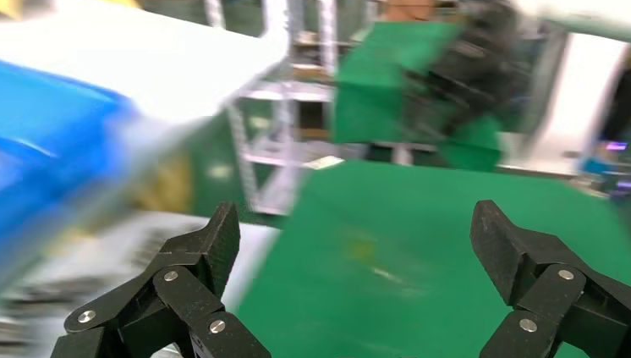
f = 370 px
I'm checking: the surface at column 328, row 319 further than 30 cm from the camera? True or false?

True

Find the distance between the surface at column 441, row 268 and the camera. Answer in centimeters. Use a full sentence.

The surface at column 441, row 268 lies at roughly 57.2 cm from the camera.

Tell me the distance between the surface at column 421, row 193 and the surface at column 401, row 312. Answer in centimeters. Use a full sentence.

Taking depth into account, the surface at column 421, row 193 and the surface at column 401, row 312 are 29.7 cm apart.

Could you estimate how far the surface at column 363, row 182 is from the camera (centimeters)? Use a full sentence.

The surface at column 363, row 182 has a depth from the camera of 78.9 cm.

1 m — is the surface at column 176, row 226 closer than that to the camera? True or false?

True

